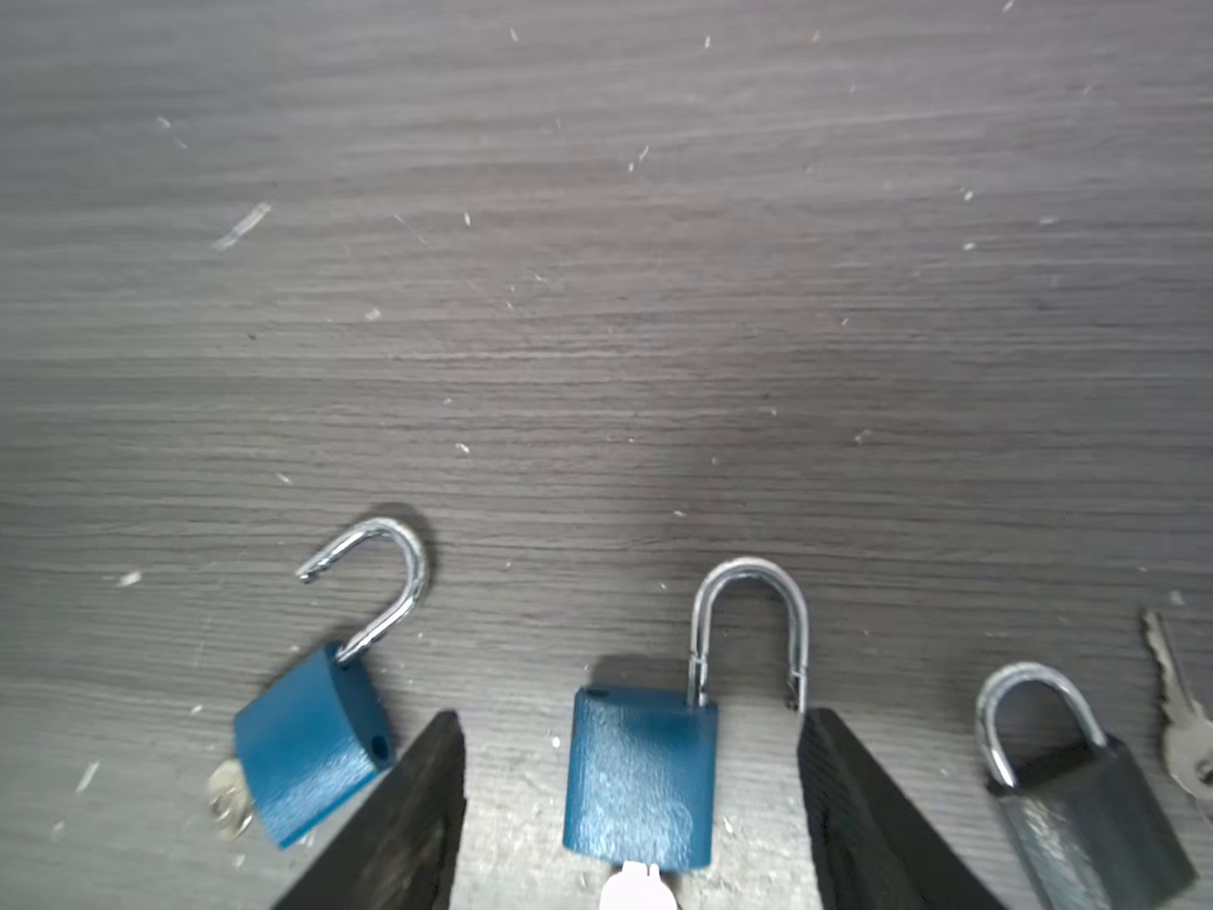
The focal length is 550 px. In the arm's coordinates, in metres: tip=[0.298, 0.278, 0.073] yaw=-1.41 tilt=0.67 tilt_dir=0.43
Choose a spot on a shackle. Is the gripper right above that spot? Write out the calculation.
Shackle: at (734, 569)
Spot straight below the gripper: (676, 658)
Offset right in the picture ≈ 0.016 m
Offset up in the picture ≈ 0.023 m
Picture right, in the arm's axes = (cos(yaw), sin(yaw)) = (cos(-1.41), sin(-1.41)) = (0.160, -0.987)
Picture up, in the arm's axes = (-sin(yaw), cos(yaw)) = (0.987, 0.160)
Move = offset right · picture right + offset up · picture up = 0.016 · (0.160, -0.987) + 0.023 · (0.987, 0.160) = (0.025, -0.012) m
Target = tip + move = (0.298, 0.278) + (0.025, -0.012) = (0.323, 0.266) m
Distance to move = √(0.025² + (-0.012)²) = 0.028 m
Lined up (within 0.02 m)? 0.028 ≥ 0.02, so no
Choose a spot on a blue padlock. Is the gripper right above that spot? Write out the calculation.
Blue padlock: at (641, 764)
Spot straight below the gripper: (676, 658)
Offset right in the picture ≈ -0.007 m
Offset up in the picture ≈ -0.020 m
Picture right, in the arm's axes = (cos(yaw), sin(yaw)) = (cos(-1.41), sin(-1.41)) = (0.160, -0.987)
Picture up, in the arm's axes = (-sin(yaw), cos(yaw)) = (0.987, 0.160)
Move = offset right · picture right + offset up · picture up = -0.007 · (0.160, -0.987) + (-0.020) · (0.987, 0.160) = (-0.021, 0.004) m
Target = tip + move = (0.298, 0.278) + (-0.021, 0.004) = (0.277, 0.282) m
Distance to move = √((-0.021)² + 0.004²) = 0.021 m
Lined up (within 0.02 m)? 0.021 ≥ 0.02, so no
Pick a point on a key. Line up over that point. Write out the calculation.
Key: at (1199, 747)
Spot straight below the gripper: (676, 658)
Offset right in the picture ≈ 0.124 m
Offset up in the picture ≈ -0.015 m
Picture right, in the arm's axes = (cos(yaw), sin(yaw)) = (cos(-1.41), sin(-1.41)) = (0.160, -0.987)
Picture up, in the arm's axes = (-sin(yaw), cos(yaw)) = (0.987, 0.160)
Move = offset right · picture right + offset up · picture up = 0.124 · (0.160, -0.987) + (-0.015) · (0.987, 0.160) = (0.005, -0.125) m
Target = tip + move = (0.298, 0.278) + (0.005, -0.125) = (0.303, 0.153) m
Distance to move = √(0.005² + (-0.125)²) = 0.125 m
Already lined up (within 0.02 m)? 0.125 ≥ 0.02, so no
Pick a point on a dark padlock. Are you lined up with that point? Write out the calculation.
Dark padlock: at (1090, 829)
Spot straight below the gripper: (676, 658)
Offset right in the picture ≈ 0.094 m
Offset up in the picture ≈ -0.029 m
Picture right, in the arm's axes = (cos(yaw), sin(yaw)) = (cos(-1.41), sin(-1.41)) = (0.160, -0.987)
Picture up, in the arm's axes = (-sin(yaw), cos(yaw)) = (0.987, 0.160)
Move = offset right · picture right + offset up · picture up = 0.094 · (0.160, -0.987) + (-0.029) · (0.987, 0.160) = (-0.014, -0.097) m
Target = tip + move = (0.298, 0.278) + (-0.014, -0.097) = (0.284, 0.181) m
Distance to move = √((-0.014)² + (-0.097)²) = 0.098 m
Lined up (within 0.02 m)? 0.098 ≥ 0.02, so no
